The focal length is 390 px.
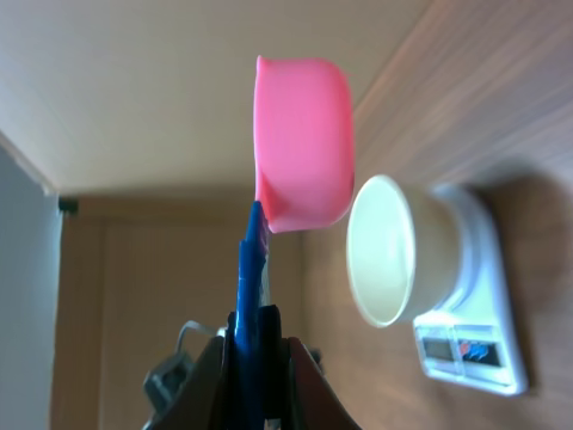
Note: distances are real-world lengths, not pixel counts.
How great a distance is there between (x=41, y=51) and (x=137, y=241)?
2.223 ft

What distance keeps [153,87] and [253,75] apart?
184 mm

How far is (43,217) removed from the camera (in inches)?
90.36

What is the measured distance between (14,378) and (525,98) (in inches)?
105.83

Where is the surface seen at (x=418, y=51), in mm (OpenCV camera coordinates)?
(184, -229, 556)

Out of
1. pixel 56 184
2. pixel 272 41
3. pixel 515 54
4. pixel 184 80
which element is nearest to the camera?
pixel 515 54

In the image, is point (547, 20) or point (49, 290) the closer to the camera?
point (547, 20)

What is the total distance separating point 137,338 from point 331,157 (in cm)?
112.4

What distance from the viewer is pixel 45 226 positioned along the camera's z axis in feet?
7.51

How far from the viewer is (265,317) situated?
8.9 centimetres

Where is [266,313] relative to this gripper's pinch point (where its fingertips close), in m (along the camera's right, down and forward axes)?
(0.002, -0.012, -0.004)

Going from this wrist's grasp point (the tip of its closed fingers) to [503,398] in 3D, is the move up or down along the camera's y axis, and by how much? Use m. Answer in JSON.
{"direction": "down", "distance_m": 0.149}

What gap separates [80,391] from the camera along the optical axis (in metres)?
1.04

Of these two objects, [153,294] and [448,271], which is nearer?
[448,271]

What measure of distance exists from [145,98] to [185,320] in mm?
679

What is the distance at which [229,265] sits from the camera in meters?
1.19

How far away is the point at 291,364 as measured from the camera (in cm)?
7.7

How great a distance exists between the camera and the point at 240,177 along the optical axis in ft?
3.65

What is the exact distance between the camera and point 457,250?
0.40 m

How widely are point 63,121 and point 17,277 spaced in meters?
1.93

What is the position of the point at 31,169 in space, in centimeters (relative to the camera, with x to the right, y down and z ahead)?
(-68.7, -12.4, 98.9)

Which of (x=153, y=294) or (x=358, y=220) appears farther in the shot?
(x=153, y=294)

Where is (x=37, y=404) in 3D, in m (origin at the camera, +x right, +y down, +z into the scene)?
(-1.421, 1.082, 2.093)

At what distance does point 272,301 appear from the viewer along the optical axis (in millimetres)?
1189

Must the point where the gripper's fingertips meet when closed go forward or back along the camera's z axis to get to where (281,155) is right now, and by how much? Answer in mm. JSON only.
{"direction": "forward", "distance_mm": 43}

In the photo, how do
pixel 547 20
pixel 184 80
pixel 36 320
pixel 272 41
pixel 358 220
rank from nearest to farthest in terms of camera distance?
1. pixel 547 20
2. pixel 358 220
3. pixel 272 41
4. pixel 184 80
5. pixel 36 320

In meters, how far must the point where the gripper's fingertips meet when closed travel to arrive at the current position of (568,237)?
0.34
